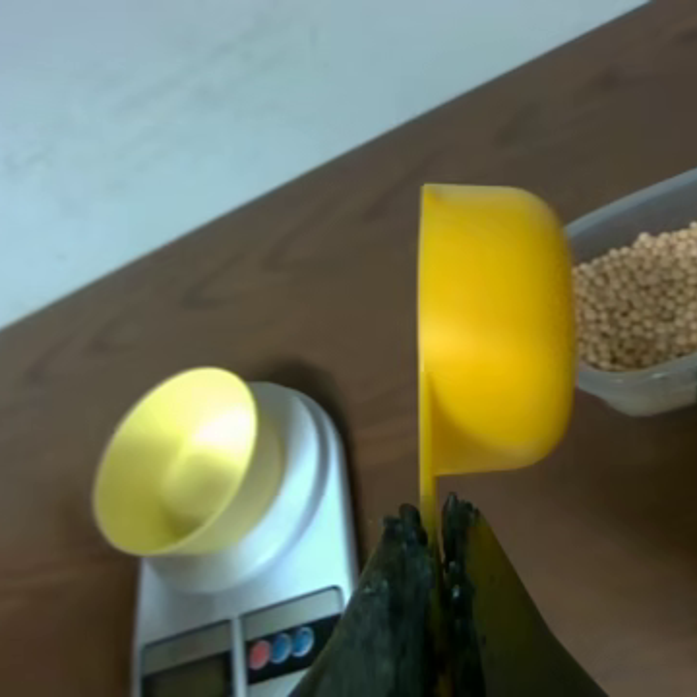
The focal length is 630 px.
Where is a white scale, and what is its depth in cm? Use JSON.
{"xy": [241, 606], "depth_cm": 36.9}
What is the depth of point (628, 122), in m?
0.497
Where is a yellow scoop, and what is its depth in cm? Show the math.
Position in the image: (494, 258)
Edges: (496, 188), (496, 469)
Apparent span = 469 - 188 = 281 px
Physical span ≈ 4.9 cm
Distance from the camera = focal length × physical span / apparent span = 630 × 4.9 / 281 = 11.0 cm
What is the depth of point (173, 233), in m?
0.657
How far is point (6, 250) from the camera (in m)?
0.642
